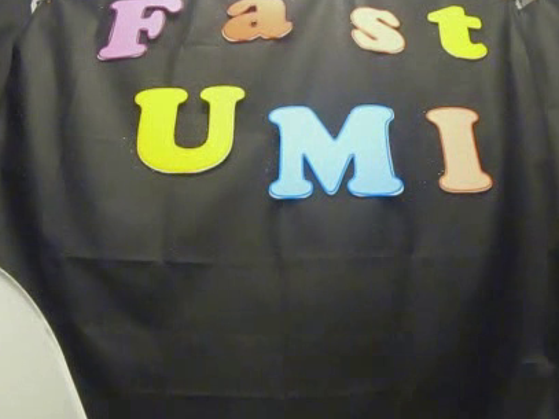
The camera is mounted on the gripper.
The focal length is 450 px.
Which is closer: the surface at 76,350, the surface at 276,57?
the surface at 76,350
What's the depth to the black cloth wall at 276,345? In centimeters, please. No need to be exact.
112cm
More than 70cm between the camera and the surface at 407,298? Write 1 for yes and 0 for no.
1
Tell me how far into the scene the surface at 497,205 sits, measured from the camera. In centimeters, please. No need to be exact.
121cm
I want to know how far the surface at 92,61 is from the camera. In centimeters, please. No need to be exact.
129cm
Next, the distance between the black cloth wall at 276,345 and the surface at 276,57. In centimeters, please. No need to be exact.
97cm
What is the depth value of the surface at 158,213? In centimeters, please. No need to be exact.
118cm
